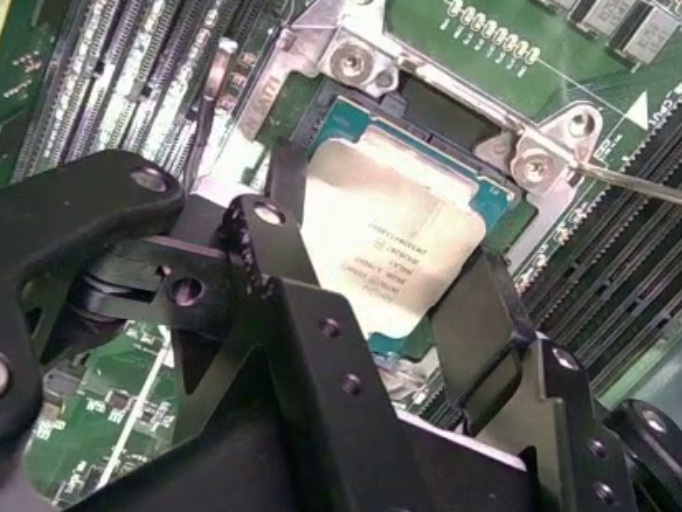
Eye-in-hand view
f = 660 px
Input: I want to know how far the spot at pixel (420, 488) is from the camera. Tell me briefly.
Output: The spot at pixel (420, 488) sits about 6.8 cm away.
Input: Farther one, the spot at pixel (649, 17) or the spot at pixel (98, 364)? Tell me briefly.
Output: Looks like the spot at pixel (98, 364).
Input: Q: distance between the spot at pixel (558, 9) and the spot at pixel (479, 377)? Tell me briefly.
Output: It comes to 7.5 cm.
